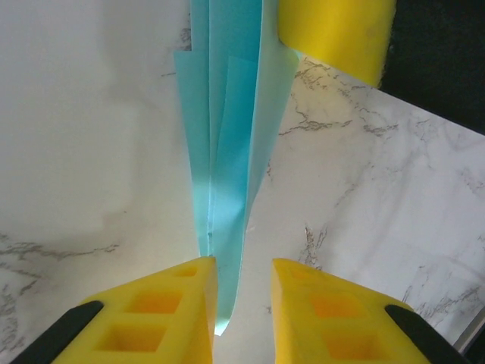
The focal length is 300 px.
end effector approach offset of the paper plane located at (227, 152) ... 0.027 metres
vertical aim offset for the paper plane located at (227, 152), gripper frame ... up 0.030 metres
hand lateral shift for the paper plane located at (227, 152) ... left 0.006 metres
